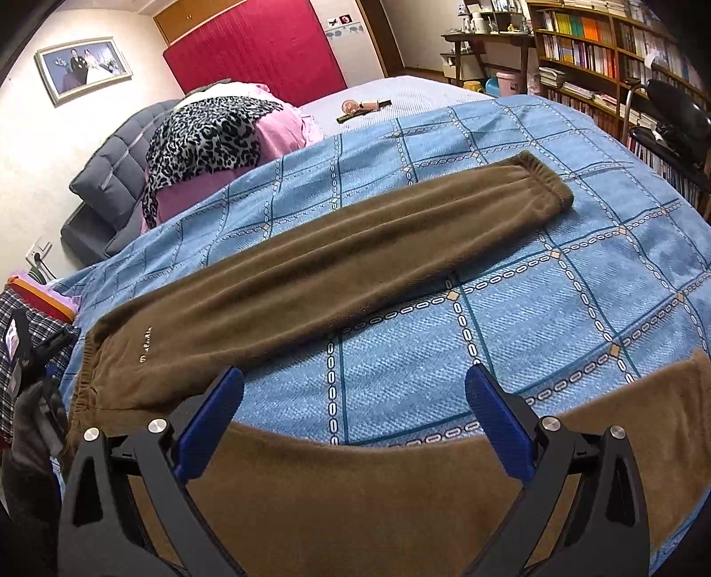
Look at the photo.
Q1. I'd like the distance from the camera to point (326, 456).
A1. 19.2 cm

Q2. Who is nearer to the camera, point (365, 87) or point (173, 183)?
A2. point (173, 183)

Q3. Identify the one closer to the camera: point (409, 177) or point (215, 167).
A3. point (409, 177)

Q4. Who is nearer to the camera, point (449, 93) or point (309, 306)?
A4. point (309, 306)

Q5. how far point (215, 167) from point (326, 456)
A5. 97.2 cm

Q6. Judging from the image, how far is point (409, 177) from point (449, 93)?
A6. 129.2 cm

